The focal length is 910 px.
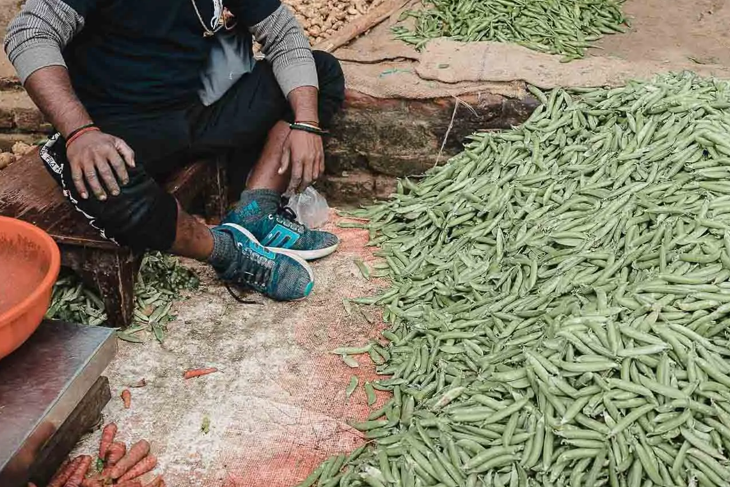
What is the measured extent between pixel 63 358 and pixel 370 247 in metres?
1.33

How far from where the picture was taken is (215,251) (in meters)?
3.10

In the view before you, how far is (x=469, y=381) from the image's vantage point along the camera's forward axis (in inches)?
103

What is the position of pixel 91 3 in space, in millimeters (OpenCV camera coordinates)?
(-812, -719, 2776)

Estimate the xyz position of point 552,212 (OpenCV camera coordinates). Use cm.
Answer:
(63, -10, 302)

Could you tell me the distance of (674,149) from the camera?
9.70ft

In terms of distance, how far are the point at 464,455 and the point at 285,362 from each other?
0.78m

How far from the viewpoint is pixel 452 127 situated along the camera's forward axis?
3.56 meters

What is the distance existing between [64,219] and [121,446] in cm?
79

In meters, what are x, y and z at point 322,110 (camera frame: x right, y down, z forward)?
(-0.16, -0.51, 3.46)

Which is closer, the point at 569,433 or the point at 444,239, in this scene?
the point at 569,433

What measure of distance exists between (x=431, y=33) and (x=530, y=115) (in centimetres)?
79

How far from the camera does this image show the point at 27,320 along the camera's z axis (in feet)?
7.78

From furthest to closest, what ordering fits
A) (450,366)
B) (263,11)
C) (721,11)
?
(721,11), (263,11), (450,366)

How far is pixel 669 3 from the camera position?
14.5 feet

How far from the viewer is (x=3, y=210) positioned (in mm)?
3024

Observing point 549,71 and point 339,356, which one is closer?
point 339,356

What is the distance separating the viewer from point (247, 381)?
287cm

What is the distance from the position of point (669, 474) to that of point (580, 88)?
5.51ft

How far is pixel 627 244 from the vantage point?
2731 millimetres

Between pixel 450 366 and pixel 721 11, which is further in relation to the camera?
pixel 721 11

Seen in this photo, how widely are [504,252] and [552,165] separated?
0.41m

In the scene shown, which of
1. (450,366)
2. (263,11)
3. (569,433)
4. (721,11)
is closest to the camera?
(569,433)
